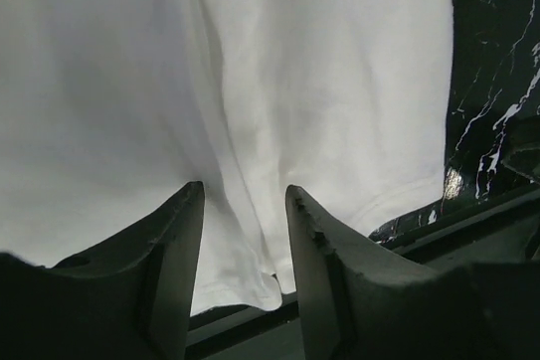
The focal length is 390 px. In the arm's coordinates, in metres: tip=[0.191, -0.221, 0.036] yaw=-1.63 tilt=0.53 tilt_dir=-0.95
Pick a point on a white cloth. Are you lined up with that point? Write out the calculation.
White cloth: pixel (129, 50)
Where the gripper would land: (228, 171)
Offset right in the image ≈ -0.031 m
Offset up in the image ≈ 0.054 m
Image right, in the arm's axes = (cos(yaw), sin(yaw)) = (cos(-1.63), sin(-1.63)) = (-0.059, -0.998)
Image up, in the arm's axes = (-sin(yaw), cos(yaw)) = (0.998, -0.059)
Move = offset right · image right + offset up · image up = -0.031 · (-0.059, -0.998) + 0.054 · (0.998, -0.059) = (0.056, 0.028) m
New position = tip + move = (0.191, -0.221) + (0.056, 0.028) = (0.247, -0.193) m
Distance to move = √(0.056² + 0.028²) = 0.063 m
Lined up (within 0.02 m)? 0.063 ≥ 0.02, so no
